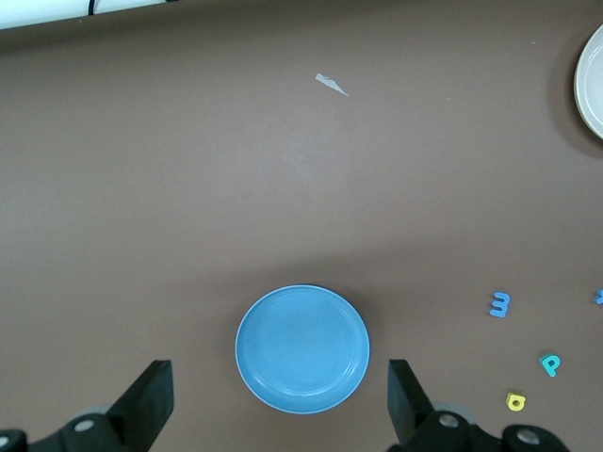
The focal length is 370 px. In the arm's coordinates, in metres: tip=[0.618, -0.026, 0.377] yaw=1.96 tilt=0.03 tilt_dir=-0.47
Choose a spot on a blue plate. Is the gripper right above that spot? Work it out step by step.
Blue plate: at (302, 338)
Where the gripper would land: (304, 243)
Error right in the picture ≈ -0.005 m
Error up in the picture ≈ -0.144 m
Picture right, in the arm's axes = (cos(yaw), sin(yaw)) = (cos(1.96), sin(1.96)) = (-0.379, 0.925)
Picture up, in the arm's axes = (-sin(yaw), cos(yaw)) = (-0.925, -0.379)
Move = error right * picture right + error up * picture up = -0.005 * (-0.379, 0.925) + (-0.144) * (-0.925, -0.379) = (0.135, 0.050) m
New position = tip + move = (0.618, -0.026) + (0.135, 0.050) = (0.753, 0.024) m
Length of the move = sqrt(0.135^2 + 0.050^2) = 0.144 m
Lined up (within 0.02 m)? 0.144 >= 0.02, so no
